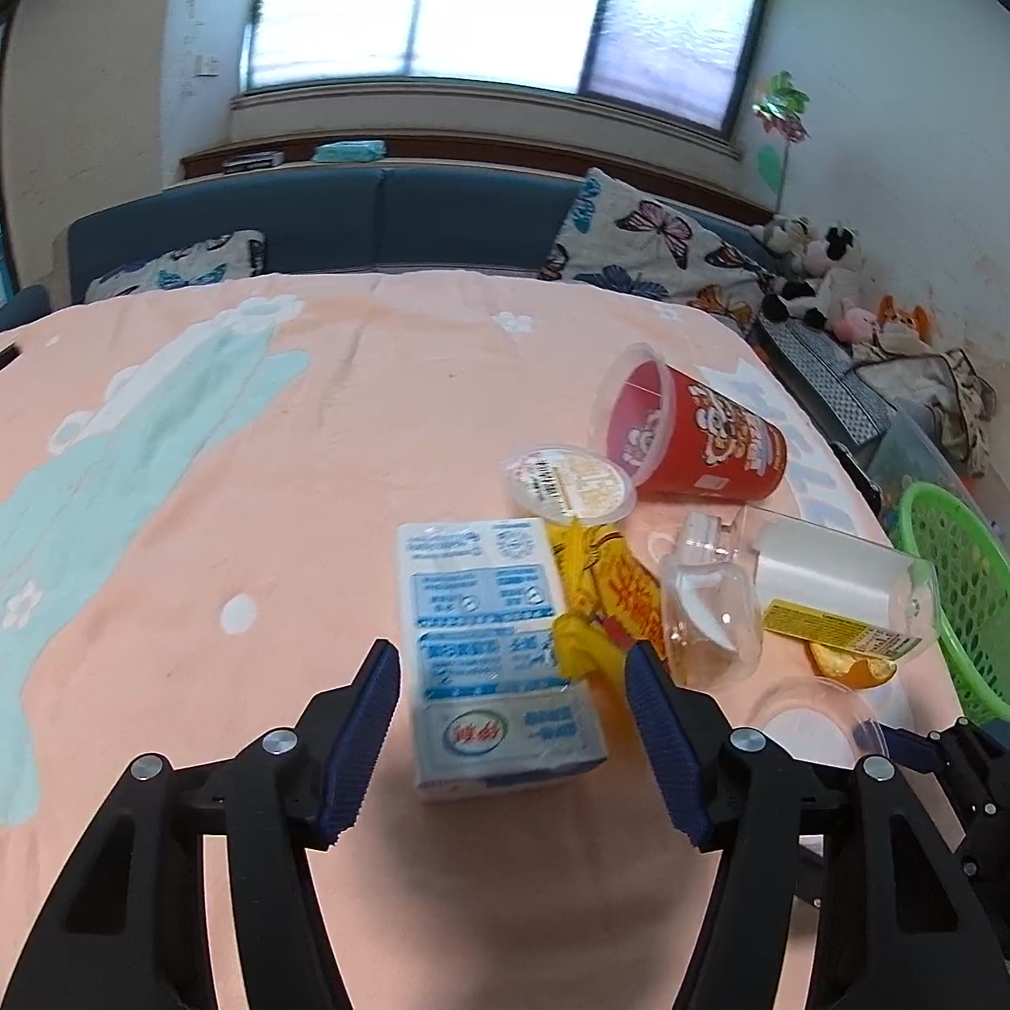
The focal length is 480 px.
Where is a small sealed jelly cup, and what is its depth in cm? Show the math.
Position in the image: (573, 482)
Endpoints: (507, 482), (635, 489)
Size in pixels = √((635 - 507)² + (489 - 482)²) = 128 px
True size ≈ 6.7 cm
Distance from the camera = focal length × true size / size in pixels = 480 × 6.7 / 128 = 25.1 cm
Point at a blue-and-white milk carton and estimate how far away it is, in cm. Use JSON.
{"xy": [502, 661], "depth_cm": 16.2}
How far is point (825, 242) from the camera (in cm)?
92.5
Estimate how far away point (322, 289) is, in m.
0.42
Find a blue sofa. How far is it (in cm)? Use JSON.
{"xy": [354, 218], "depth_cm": 97.3}
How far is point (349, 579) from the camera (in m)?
0.22
